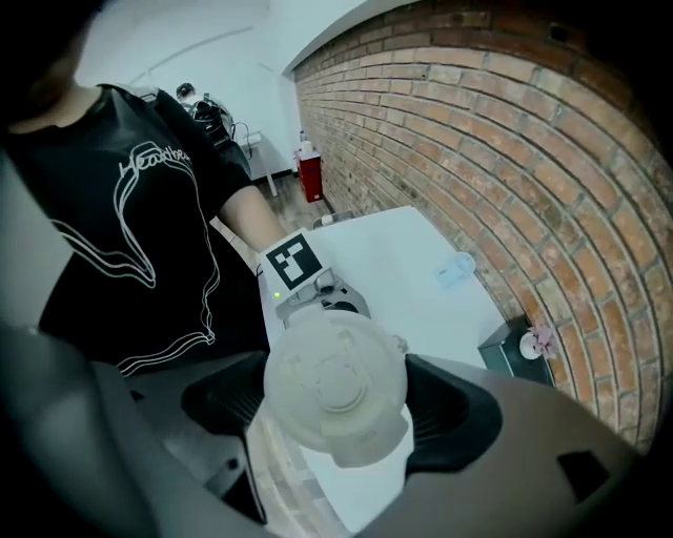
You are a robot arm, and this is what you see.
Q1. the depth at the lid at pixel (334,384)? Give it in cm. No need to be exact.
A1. 6 centimetres

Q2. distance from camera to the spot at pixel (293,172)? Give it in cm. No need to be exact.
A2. 214 centimetres

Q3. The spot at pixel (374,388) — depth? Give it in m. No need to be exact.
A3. 0.06 metres

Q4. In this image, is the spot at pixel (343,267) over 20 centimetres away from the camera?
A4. yes

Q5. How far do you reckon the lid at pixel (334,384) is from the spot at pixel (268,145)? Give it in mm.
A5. 2564 millimetres

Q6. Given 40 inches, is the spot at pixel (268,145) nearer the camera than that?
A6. no

